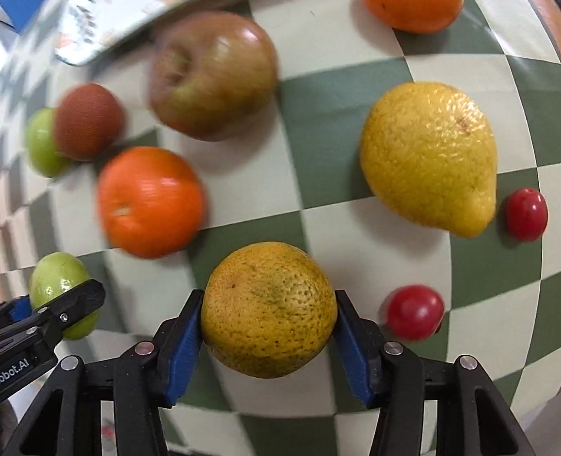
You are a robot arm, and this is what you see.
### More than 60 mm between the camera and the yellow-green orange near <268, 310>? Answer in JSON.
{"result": true}

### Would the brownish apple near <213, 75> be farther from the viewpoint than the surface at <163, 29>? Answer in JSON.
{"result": false}

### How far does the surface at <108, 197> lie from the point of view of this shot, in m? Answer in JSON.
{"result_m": 0.109}

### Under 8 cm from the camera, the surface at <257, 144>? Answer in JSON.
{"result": false}

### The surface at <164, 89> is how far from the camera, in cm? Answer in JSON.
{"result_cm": 9.8}

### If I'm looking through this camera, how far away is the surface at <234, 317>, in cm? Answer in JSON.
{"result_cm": 8.6}

